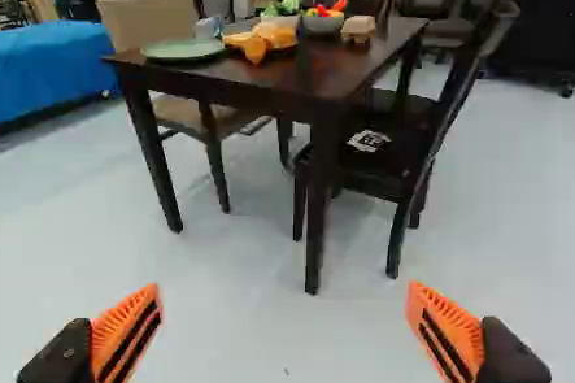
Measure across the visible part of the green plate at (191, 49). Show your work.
Physical size ≈ 24.5 cm
Edges: (143, 53), (225, 47)
Apparent size = √((225 - 143)² + (53 - 47)²) = 82 px
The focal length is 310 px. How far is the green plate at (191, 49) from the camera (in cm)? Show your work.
Distance = focal length × physical size / apparent size = 310 × 24.5 / 82 = 92.6 cm
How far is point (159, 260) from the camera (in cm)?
126.6
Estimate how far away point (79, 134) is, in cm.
215.7
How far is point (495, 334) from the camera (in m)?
0.124
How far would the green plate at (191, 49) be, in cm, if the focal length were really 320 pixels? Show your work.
Distance = focal length × physical size / apparent size = 320 × 24.5 / 82 = 95.6 cm
